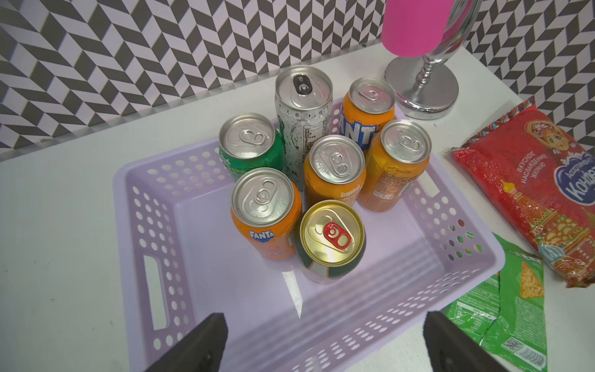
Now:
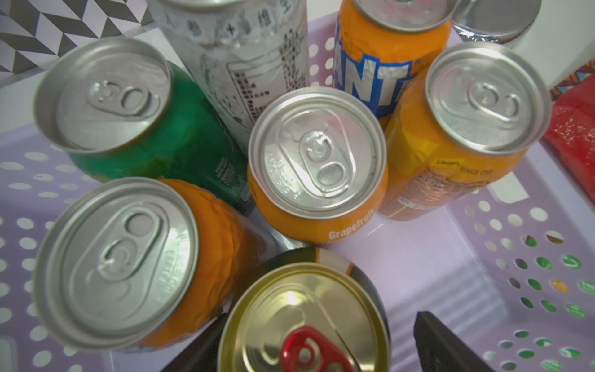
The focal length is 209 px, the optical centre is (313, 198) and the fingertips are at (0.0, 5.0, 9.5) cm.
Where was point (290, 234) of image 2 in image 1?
[323, 195]
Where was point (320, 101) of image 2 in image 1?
[338, 140]
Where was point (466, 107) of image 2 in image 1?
[398, 145]
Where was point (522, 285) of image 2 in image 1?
[447, 246]
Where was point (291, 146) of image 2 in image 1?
[325, 157]
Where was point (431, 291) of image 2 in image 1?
[397, 255]
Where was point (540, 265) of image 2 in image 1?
[451, 229]
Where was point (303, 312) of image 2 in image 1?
[331, 218]
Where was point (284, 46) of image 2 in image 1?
[324, 120]
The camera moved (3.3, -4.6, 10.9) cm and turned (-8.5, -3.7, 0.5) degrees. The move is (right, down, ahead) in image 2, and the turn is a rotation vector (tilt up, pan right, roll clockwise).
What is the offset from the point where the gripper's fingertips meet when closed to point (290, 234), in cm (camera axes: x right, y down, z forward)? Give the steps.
Same point in image 1: (323, 195)
Lens distortion: small
Corrected for the turn = (323, 195) rotated by (8.5, 3.7, -0.5) degrees = (337, 163)
Disparity in y = 163 − 234 = -71 px
Pixels from centre = 163 − 198 = -35 px
Depth = (focal length × move down − pixels from centre × move ahead) ÷ disparity = (209 × (-4.6) − (-35) × 10.9) ÷ (-71) = (-961.4 − (-381.5)) ÷ (-71) = -579.9 ÷ (-71) = 8.2 cm
Right of the camera = (x − centre x) × depth ÷ focal length = (290 − 313) × 8.2 ÷ 209 = -0.9 cm
Down from the camera = (y − centre y) × depth ÷ focal length = (234 − 198) × 8.2 ÷ 209 = 1.4 cm
From the fingertips = (right, down, depth) − fingertips = (-0.9, 1.4, 8.2) − (0.0, 5.0, 9.5) = (-0.9, -3.6, -1.3) cm
Between the fingers? no
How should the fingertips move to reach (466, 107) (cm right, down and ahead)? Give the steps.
Same point in image 1: (398, 145)
Lens distortion: small
Corrected for the turn = (398, 145) rotated by (8.5, 3.7, -0.5) degrees = (419, 107)
Disparity in x = 419 − 466 = -47 px
Pixels from centre = 419 − 313 = 106 px
Depth = (focal length × move right − pixels from centre × move ahead) ÷ disparity = (209 × 3.3 − 106 × 10.9) ÷ (-47) = (689.7 − 1155.4) ÷ (-47) = -465.7 ÷ (-47) = 9.9 cm
Right of the camera ≈ 7.2 cm
Down from the camera ≈ -4.1 cm
From the fingertips = (right, down, depth) − fingertips = (7.2, -4.1, 9.9) − (0.0, 5.0, 9.5) = (7.2, -9.1, 0.4) cm
Between the fingers? no
